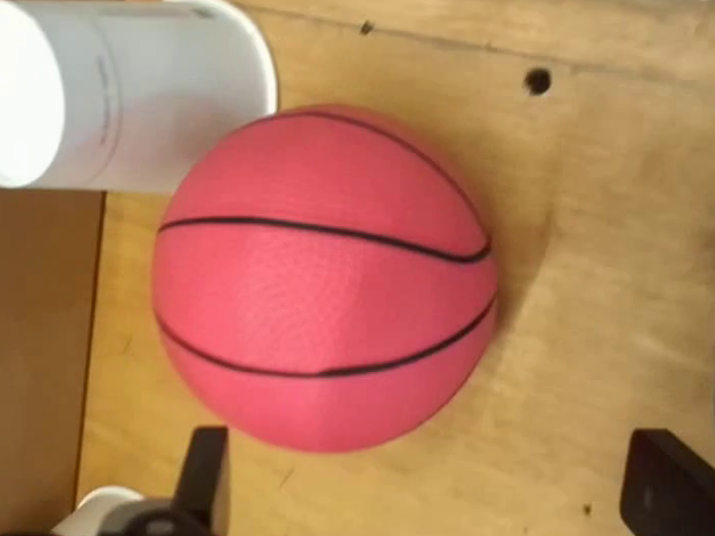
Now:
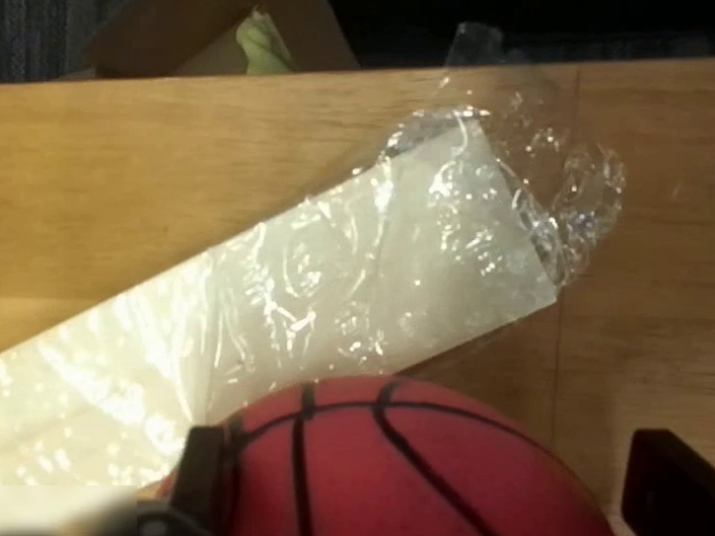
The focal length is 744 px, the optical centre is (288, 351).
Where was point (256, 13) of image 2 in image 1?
out of view
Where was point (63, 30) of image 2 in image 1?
out of view
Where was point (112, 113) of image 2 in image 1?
out of view
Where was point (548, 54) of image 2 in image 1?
out of view
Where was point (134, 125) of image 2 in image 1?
out of view
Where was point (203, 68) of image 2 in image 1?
out of view
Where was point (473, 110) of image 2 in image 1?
out of view
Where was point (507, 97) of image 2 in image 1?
out of view
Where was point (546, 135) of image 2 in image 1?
out of view
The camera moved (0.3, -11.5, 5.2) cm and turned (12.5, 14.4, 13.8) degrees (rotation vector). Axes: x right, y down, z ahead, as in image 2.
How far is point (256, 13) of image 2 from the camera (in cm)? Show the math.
Same point in image 1: out of view, so can't triangulate
Estimated depth ~ 114.8 cm
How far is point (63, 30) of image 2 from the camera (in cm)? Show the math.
Same point in image 1: out of view, so can't triangulate
Estimated depth ~ 124.9 cm
